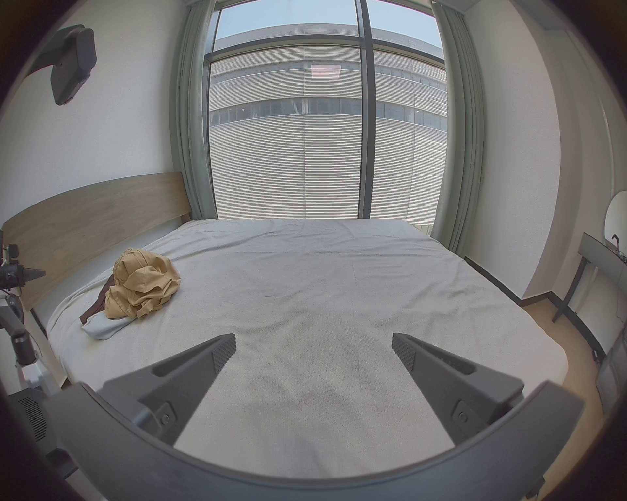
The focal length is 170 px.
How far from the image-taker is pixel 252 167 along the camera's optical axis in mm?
1365

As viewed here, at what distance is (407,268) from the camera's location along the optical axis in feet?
2.07

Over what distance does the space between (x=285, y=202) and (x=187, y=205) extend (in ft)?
3.07

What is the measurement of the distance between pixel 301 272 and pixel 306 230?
50.0 cm

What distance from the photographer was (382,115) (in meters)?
1.09

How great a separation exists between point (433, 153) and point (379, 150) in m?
0.52

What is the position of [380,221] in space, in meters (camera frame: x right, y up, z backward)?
(0.541, 0.232, -1.292)

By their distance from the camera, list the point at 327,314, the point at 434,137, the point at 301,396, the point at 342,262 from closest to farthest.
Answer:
the point at 301,396 < the point at 327,314 < the point at 342,262 < the point at 434,137

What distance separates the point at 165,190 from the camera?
3.439 ft

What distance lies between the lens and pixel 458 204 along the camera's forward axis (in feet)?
3.87

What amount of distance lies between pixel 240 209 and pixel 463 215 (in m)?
2.06

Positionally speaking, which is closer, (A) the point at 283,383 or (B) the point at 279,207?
(A) the point at 283,383

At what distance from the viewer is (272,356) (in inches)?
12.59

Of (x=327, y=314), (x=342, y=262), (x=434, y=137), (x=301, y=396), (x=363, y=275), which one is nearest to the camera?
(x=301, y=396)

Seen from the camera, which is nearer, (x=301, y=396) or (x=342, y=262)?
(x=301, y=396)

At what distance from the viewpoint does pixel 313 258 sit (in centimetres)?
72.6

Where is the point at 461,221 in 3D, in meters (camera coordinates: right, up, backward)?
(1.338, 0.263, -1.209)

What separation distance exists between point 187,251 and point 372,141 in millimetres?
1472

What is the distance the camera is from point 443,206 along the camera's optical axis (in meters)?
1.22

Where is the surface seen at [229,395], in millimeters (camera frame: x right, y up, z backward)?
(-155, -267, -232)

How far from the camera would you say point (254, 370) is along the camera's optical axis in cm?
28.7

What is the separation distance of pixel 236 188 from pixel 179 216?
567 millimetres

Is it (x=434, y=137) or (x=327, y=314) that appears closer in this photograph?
(x=327, y=314)
